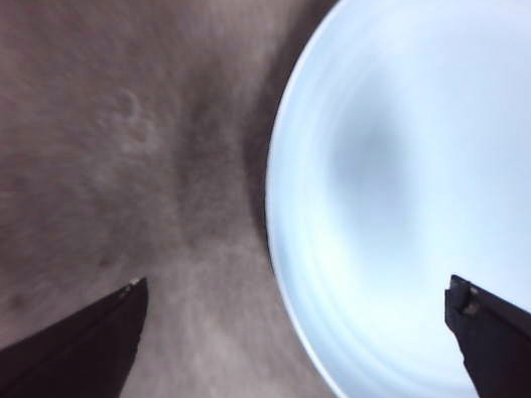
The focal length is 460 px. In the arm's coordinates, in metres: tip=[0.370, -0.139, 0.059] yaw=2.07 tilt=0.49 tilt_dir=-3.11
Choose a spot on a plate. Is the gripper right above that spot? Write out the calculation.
Plate: pixel (441, 148)
Where the gripper would land: (282, 284)
Offset right in the image ≈ 0.073 m
Offset up in the image ≈ 0.052 m
Image right, in the arm's axes = (cos(yaw), sin(yaw)) = (cos(2.07), sin(2.07)) = (-0.479, 0.878)
Image up, in the arm's axes = (-sin(yaw), cos(yaw)) = (-0.878, -0.479)
Move = offset right × image right + offset up × image up = 0.073 × (-0.479, 0.878) + 0.052 × (-0.878, -0.479) = (-0.081, 0.039) m
Target = tip + move = (0.370, -0.139) + (-0.081, 0.039) = (0.289, -0.100) m
Distance to move = √((-0.081)² + 0.039²) = 0.090 m
Lined up (within 0.02 m)? 0.090 ≥ 0.02, so no
